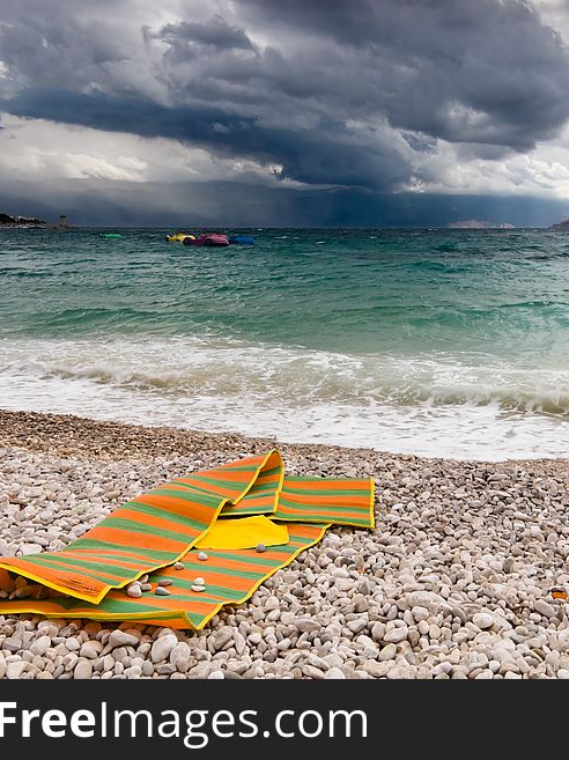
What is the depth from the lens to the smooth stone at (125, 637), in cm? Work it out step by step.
Opposite edges: (108, 639), (138, 638)
True size parallel to the image plane ~ 13.9 cm
Apparent size = sqrt((138 - 108)**2 + (639 - 638)**2) = 30 px
Focal length ~ 620 px
Distance = focal length * true size / apparent size = 620 * 13.9 / 30 = 287.3 cm
